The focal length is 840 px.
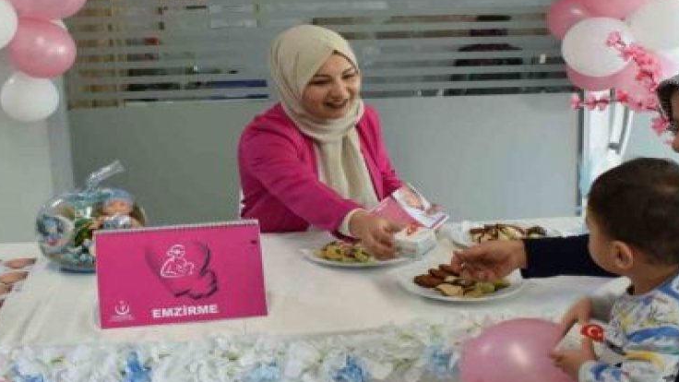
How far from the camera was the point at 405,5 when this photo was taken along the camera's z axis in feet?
11.9

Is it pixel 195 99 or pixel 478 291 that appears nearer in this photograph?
pixel 478 291

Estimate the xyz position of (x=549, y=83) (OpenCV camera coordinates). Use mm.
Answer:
(947, -486, 3773)

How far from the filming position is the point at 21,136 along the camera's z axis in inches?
133

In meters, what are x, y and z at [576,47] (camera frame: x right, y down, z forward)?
(0.86, -0.52, 3.04)

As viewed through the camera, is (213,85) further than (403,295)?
Yes

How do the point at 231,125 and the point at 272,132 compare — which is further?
the point at 231,125

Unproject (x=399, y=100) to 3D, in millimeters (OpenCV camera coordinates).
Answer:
(265, -405, 3717)

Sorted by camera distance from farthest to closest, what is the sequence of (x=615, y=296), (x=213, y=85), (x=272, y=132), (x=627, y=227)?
1. (x=213, y=85)
2. (x=272, y=132)
3. (x=615, y=296)
4. (x=627, y=227)

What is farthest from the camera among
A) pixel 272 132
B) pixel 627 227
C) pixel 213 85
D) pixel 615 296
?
pixel 213 85

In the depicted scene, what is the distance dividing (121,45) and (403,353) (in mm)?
2478

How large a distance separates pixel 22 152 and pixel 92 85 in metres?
0.43

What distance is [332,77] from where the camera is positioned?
7.32ft

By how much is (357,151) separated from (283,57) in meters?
0.34

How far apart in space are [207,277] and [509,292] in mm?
588

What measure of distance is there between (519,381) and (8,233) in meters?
2.69

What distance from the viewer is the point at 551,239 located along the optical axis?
1.74 meters

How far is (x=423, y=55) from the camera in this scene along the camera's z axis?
12.1ft

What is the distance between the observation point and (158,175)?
3773mm

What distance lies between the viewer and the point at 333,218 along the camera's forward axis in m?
1.98

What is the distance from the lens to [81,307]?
162 cm

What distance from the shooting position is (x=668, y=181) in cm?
118

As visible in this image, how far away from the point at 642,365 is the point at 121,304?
0.89m
